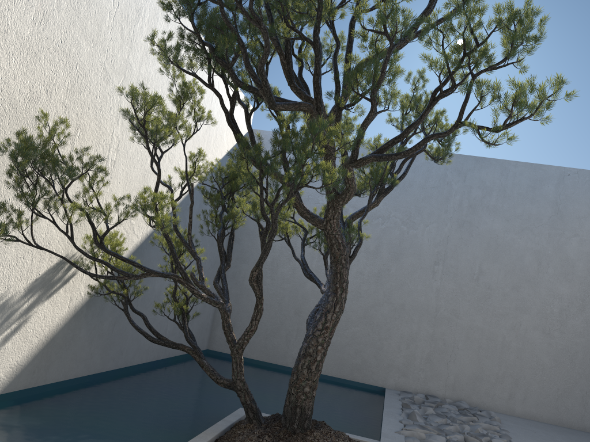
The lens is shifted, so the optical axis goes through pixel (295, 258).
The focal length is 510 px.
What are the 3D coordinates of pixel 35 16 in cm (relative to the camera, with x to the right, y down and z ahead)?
(-137, -128, 269)

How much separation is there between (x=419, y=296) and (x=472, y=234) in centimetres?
91

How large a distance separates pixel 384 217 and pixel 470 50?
385cm

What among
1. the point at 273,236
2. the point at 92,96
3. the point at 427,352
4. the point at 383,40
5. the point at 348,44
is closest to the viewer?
the point at 383,40

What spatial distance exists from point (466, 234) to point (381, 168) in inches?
107

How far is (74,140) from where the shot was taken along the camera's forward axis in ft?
10.4

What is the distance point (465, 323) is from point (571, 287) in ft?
3.81

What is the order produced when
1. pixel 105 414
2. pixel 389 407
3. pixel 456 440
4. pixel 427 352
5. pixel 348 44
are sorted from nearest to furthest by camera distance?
1. pixel 348 44
2. pixel 105 414
3. pixel 456 440
4. pixel 389 407
5. pixel 427 352

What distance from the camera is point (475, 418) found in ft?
15.4

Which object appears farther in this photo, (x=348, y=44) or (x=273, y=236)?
(x=348, y=44)

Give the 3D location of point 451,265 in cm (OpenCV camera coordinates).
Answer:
(175, 8, 570)

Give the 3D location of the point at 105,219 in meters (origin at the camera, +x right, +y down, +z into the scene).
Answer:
(-0.98, -0.20, 2.63)

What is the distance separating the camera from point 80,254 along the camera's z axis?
3412 mm

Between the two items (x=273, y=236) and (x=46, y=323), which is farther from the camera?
(x=46, y=323)

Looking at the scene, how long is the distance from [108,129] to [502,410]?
15.5 ft

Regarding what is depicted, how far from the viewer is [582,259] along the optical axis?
5.45 metres

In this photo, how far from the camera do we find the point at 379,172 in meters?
3.18

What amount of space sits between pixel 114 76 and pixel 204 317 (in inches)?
122

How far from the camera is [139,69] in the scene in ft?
12.2

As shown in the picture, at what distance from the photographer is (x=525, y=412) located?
541 centimetres

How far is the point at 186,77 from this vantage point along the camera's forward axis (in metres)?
4.45

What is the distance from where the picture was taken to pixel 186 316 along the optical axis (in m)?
3.50

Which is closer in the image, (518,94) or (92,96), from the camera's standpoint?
(518,94)
